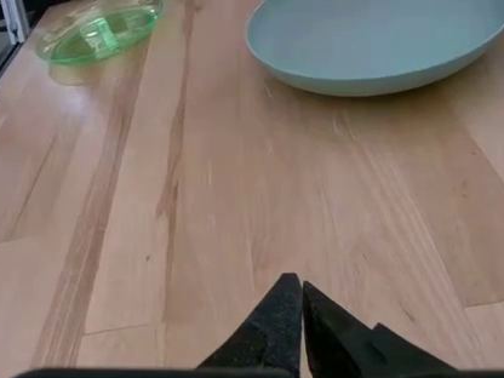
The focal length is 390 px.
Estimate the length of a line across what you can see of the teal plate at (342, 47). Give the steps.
True size: about 16.4 cm
Edge pixels: (250, 48), (487, 48)
Apparent size = 487 - 250 = 237 px
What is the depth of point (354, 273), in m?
0.194
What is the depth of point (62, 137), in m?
0.333
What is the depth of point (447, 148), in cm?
23.3
